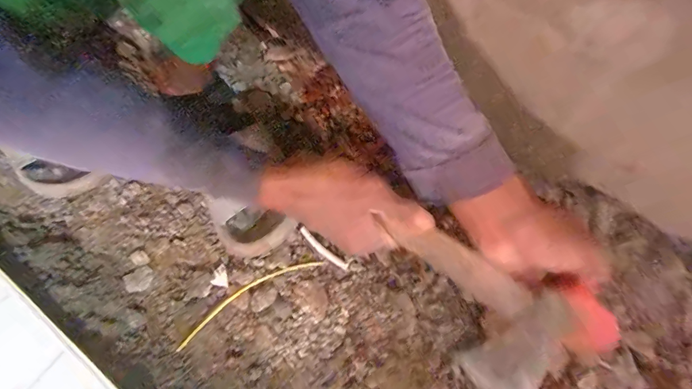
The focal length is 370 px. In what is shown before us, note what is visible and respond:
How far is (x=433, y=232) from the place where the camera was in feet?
1.080

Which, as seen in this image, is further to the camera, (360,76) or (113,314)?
(113,314)

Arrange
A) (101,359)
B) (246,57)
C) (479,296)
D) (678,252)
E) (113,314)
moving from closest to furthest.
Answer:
1. (246,57)
2. (479,296)
3. (101,359)
4. (113,314)
5. (678,252)

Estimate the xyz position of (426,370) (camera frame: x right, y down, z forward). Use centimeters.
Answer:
(8.6, 18.9, 40.3)

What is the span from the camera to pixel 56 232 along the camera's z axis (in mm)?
460

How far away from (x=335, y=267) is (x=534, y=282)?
215 mm

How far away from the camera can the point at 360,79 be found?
0.303 meters

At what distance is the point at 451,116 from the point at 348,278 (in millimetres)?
233

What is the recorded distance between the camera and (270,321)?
42.3 centimetres

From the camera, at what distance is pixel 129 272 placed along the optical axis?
1.450ft

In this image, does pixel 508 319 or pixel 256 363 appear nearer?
pixel 508 319

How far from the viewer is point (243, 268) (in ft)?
1.437

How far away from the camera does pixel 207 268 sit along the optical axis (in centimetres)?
44.7

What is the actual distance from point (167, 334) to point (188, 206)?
16.1 centimetres

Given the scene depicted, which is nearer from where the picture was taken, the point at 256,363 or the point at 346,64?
the point at 346,64

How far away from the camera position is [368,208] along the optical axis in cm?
32.3

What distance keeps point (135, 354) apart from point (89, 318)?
2.60 inches

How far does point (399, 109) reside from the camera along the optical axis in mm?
306

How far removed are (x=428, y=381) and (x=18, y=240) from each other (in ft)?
1.694

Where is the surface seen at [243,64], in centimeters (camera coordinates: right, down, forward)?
(-8.2, -10.3, 29.2)

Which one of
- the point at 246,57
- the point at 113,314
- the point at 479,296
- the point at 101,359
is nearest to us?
the point at 246,57

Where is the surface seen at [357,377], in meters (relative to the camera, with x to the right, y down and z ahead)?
(0.012, 0.197, 0.401)

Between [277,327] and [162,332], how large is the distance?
134 mm
